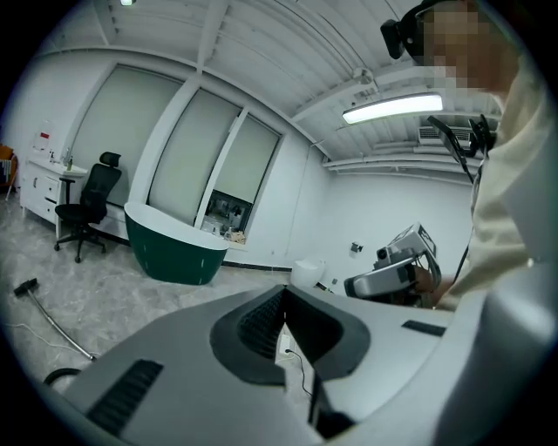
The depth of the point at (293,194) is 2.52 meters.
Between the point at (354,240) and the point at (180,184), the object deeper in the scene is the point at (354,240).
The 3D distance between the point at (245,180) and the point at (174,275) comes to 1.73 meters.
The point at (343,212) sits 2.54 meters from the camera.
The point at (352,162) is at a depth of 2.20 meters.
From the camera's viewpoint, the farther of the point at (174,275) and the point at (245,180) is the point at (245,180).
